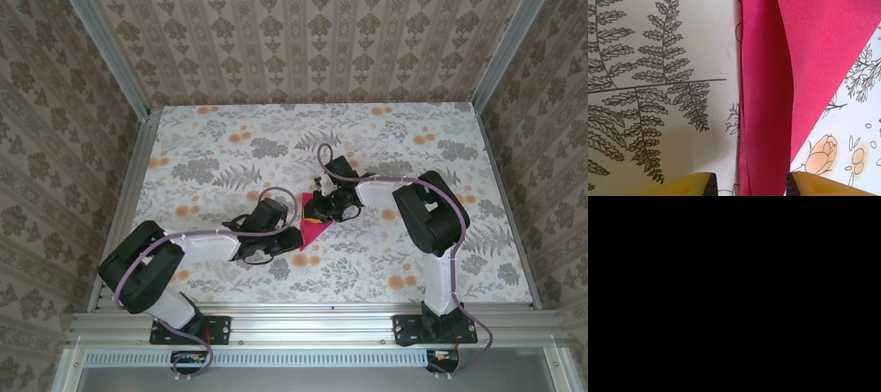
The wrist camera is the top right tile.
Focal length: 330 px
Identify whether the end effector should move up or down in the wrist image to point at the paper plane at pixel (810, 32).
up
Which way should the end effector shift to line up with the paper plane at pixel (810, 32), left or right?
right
